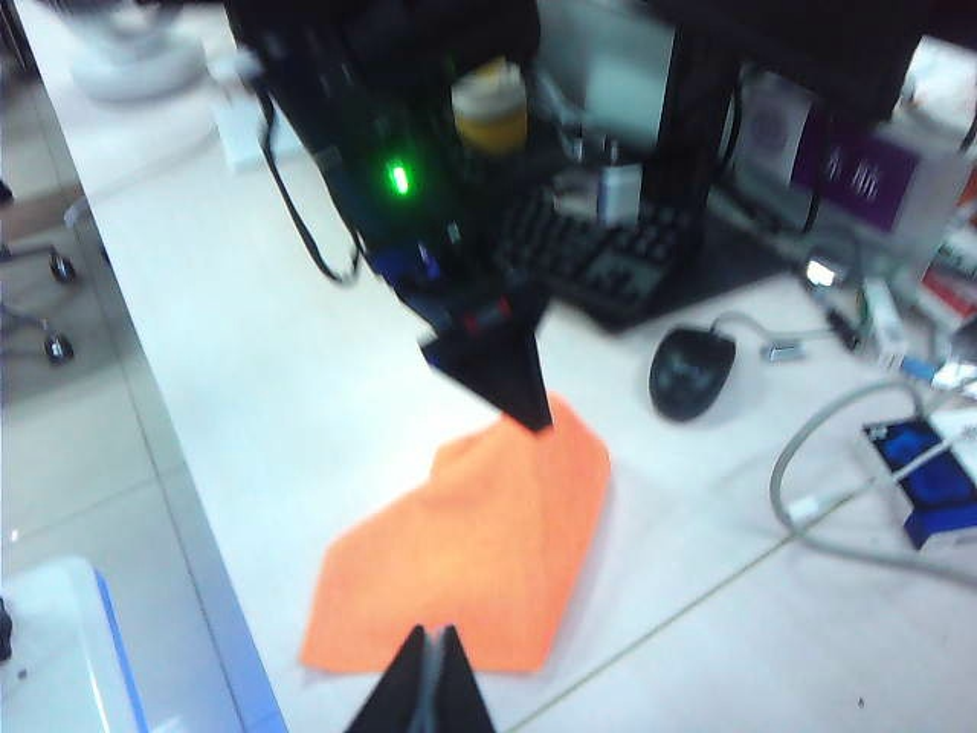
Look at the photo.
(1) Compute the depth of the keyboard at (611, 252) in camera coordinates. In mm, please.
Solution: 658 mm.
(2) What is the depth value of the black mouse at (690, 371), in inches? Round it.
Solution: 22 in.
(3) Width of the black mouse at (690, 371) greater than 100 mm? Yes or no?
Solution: No.
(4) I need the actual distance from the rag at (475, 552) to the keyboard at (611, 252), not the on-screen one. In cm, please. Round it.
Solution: 32 cm.
